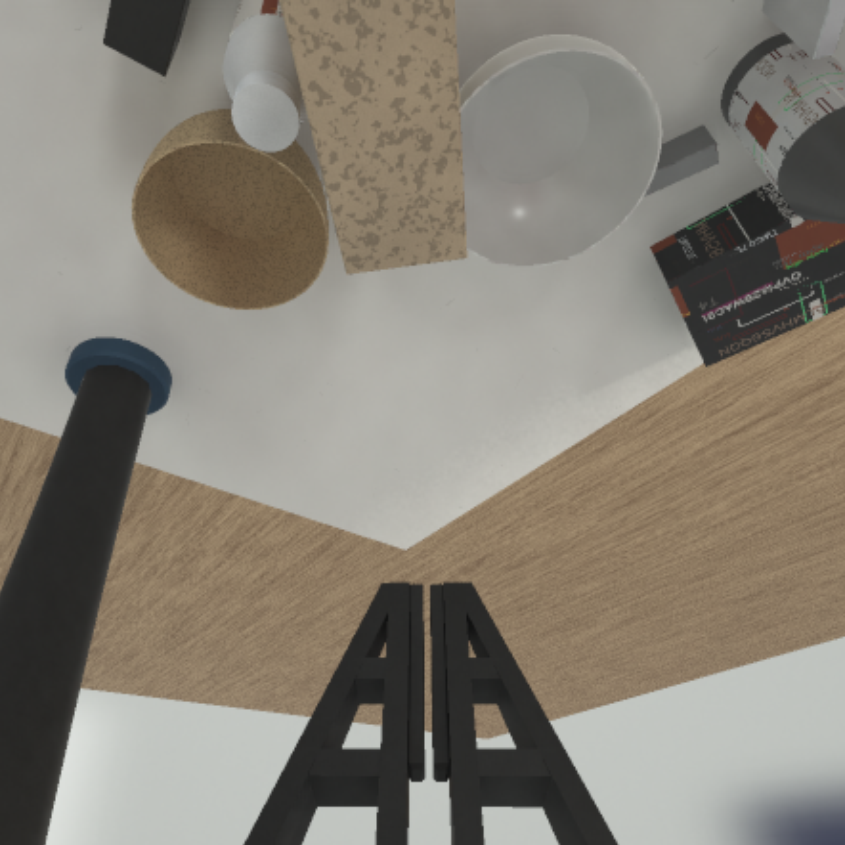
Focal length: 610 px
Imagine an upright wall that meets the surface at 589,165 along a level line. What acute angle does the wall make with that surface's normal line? 42°
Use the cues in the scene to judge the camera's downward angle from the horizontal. 39°
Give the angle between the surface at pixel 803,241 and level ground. 0°
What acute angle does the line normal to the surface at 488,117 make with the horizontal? 89°
